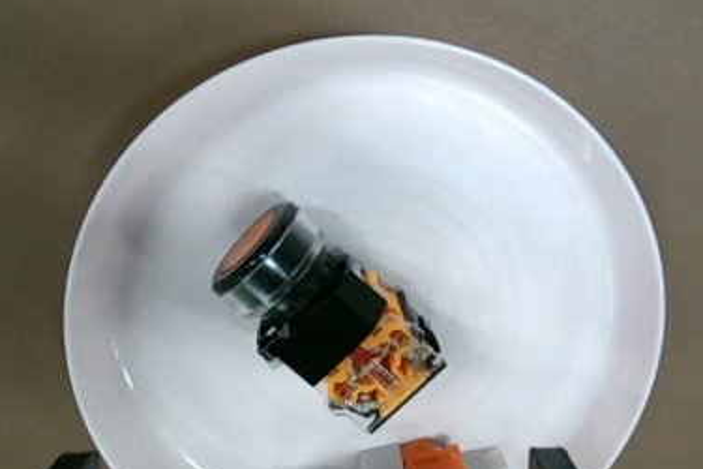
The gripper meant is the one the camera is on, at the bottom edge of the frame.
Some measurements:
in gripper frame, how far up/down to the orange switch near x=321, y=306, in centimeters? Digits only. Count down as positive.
-2.4
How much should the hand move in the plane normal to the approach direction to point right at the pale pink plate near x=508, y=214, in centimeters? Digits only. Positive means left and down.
-5.8, -4.7
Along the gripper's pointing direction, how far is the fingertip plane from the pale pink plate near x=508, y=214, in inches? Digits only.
2.8
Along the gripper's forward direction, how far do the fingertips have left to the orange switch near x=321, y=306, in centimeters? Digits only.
4.3
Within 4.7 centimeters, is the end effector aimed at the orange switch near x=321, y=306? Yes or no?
yes
